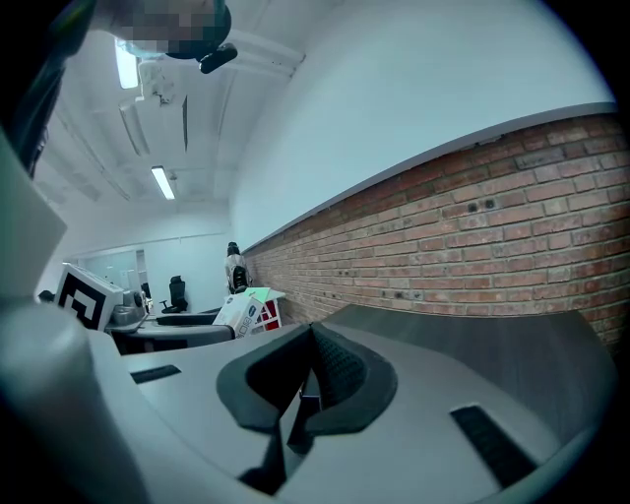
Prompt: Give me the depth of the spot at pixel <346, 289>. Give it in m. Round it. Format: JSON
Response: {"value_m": 0.96}

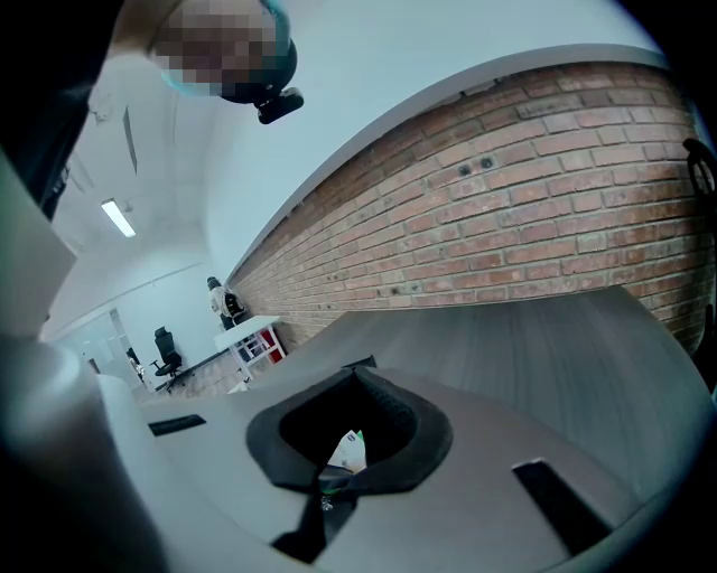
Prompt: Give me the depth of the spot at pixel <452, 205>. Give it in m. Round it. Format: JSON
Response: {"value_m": 0.47}

